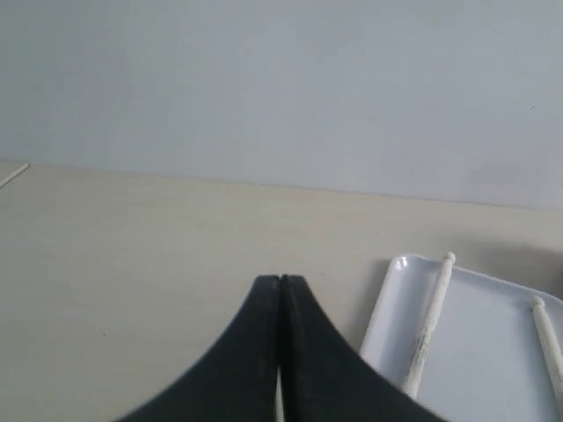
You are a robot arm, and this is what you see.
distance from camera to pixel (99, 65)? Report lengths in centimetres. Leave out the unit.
61.4
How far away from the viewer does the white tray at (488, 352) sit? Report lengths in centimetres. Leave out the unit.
41.4
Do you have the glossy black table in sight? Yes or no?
No
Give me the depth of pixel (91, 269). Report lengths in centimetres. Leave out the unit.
47.4
